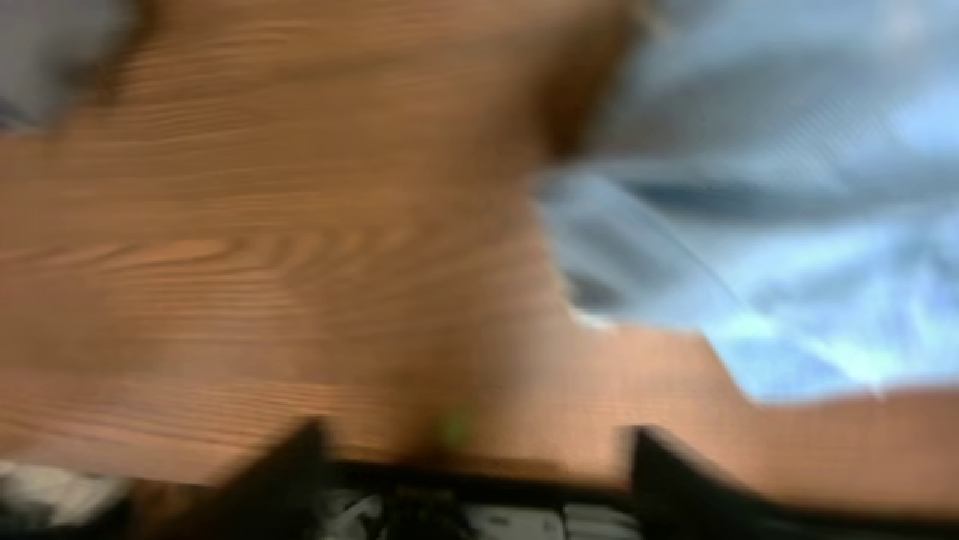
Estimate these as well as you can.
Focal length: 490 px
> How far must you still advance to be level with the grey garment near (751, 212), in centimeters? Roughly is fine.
Approx. 14 centimeters.
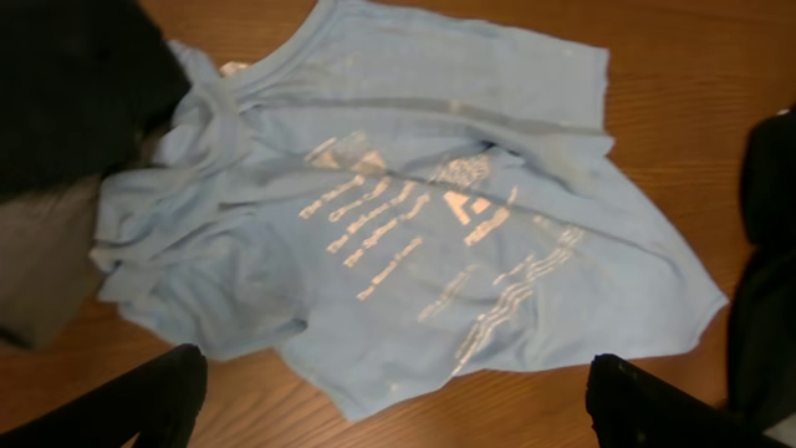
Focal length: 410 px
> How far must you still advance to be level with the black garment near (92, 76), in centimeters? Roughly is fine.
Approx. 14 centimeters.
